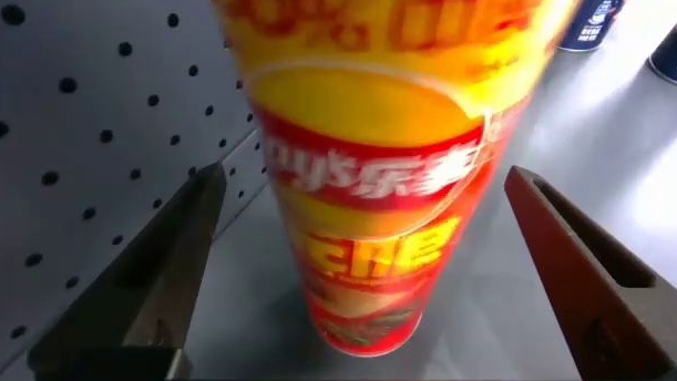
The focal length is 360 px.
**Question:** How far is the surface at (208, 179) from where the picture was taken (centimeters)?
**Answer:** The surface at (208, 179) sits about 11.0 centimeters away.

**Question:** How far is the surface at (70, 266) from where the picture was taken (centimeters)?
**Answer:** The surface at (70, 266) sits about 17.0 centimeters away.

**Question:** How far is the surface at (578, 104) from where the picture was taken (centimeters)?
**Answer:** The surface at (578, 104) sits about 31.2 centimeters away.

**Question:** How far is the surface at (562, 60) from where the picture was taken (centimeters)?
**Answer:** The surface at (562, 60) sits about 35.2 centimeters away.

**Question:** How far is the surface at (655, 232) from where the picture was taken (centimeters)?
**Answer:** The surface at (655, 232) sits about 23.1 centimeters away.

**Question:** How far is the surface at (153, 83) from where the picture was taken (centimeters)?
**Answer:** The surface at (153, 83) sits about 17.9 centimeters away.

